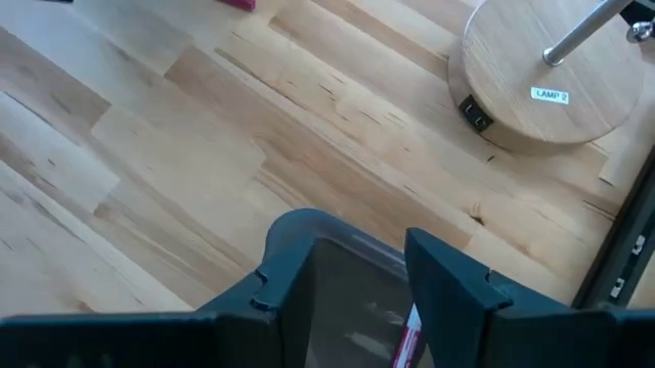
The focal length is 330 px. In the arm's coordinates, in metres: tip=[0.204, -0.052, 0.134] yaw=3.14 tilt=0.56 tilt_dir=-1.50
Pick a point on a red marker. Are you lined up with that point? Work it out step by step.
Red marker: at (411, 332)
Going straight down, the gripper lands at: (356, 247)
Gap right in the picture ~ 0.039 m
Gap up in the picture ~ -0.062 m
Picture right, in the arm's axes = (cos(yaw), sin(yaw)) = (cos(3.14), sin(3.14)) = (-1.000, 0.002)
Picture up, in the arm's axes = (-sin(yaw), cos(yaw)) = (-0.002, -1.000)
Move = gap right * picture right + gap up * picture up = 0.039 * (-1.000, 0.002) + (-0.062) * (-0.002, -1.000) = (-0.039, 0.062) m
Target = tip + move = (0.204, -0.052) + (-0.039, 0.062) = (0.165, 0.010) m
Length of the move = sqrt((-0.039)**2 + 0.062**2) = 0.073 m
Lined up (within 0.02 m)? 0.073 >= 0.02, so no
